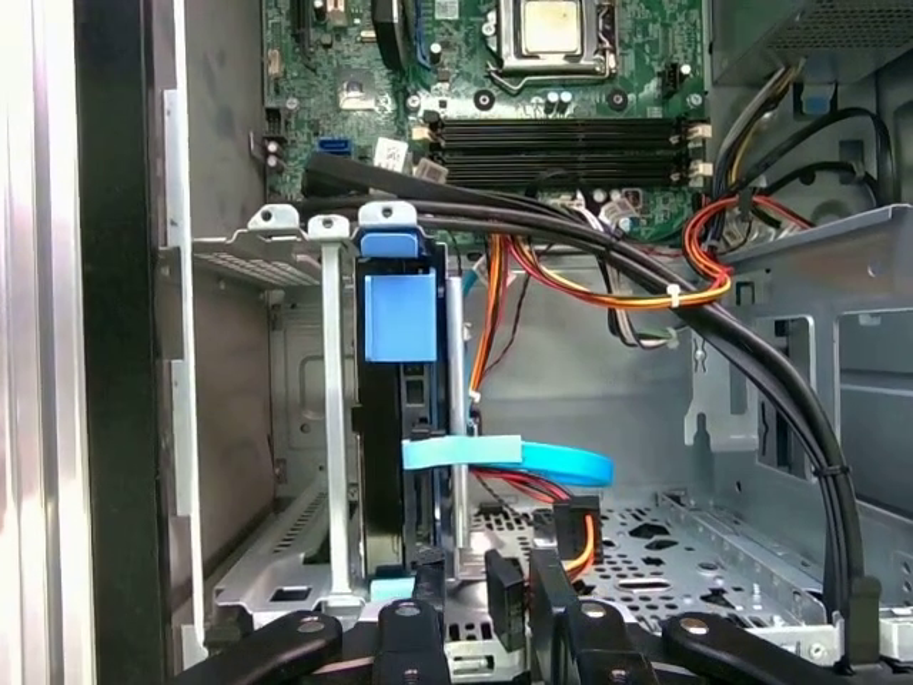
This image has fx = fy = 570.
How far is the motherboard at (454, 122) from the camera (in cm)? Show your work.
True span ≈ 23.0 cm
Edges: (267, 122), (694, 122)
Span in the image = 694 − 267 = 427 px
Distance from the camera = focal length × true span ÷ span in the image = 570 × 23.0 ÷ 427 = 30.7 cm
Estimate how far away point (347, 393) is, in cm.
17.6
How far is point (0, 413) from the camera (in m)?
0.154
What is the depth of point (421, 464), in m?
0.160
